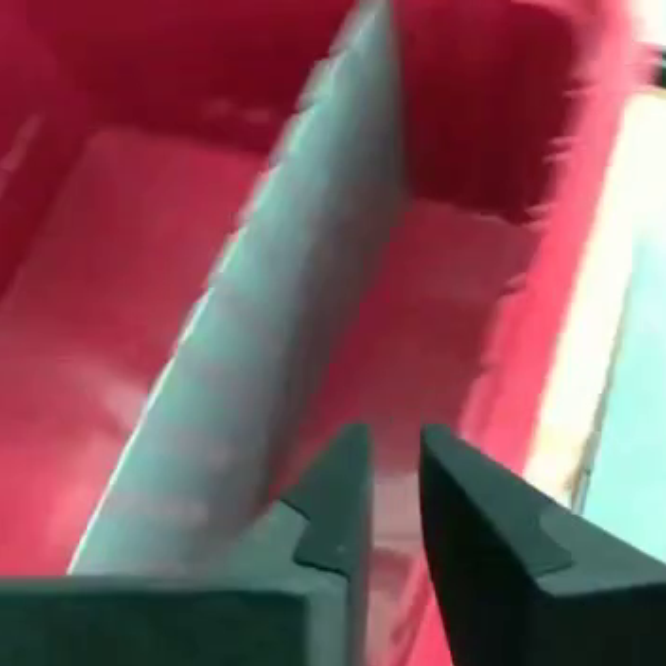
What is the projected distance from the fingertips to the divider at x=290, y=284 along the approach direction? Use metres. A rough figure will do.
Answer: About 0.20 m
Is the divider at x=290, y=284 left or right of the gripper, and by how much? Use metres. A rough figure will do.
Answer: 0.03 m to the left
